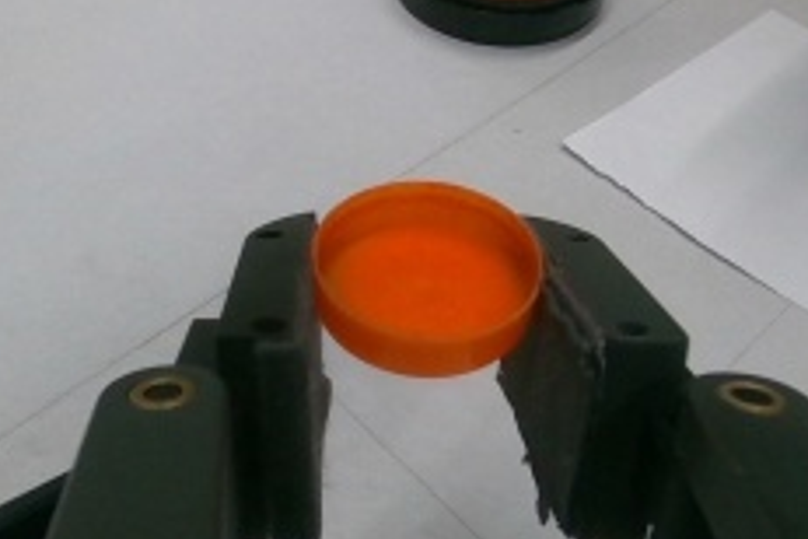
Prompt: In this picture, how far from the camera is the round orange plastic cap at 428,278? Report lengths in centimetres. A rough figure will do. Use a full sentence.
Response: In camera coordinates, the round orange plastic cap at 428,278 has a depth of 9 centimetres.

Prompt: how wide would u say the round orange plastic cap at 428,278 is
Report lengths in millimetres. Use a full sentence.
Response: The real-world width of the round orange plastic cap at 428,278 is close to 26 millimetres.

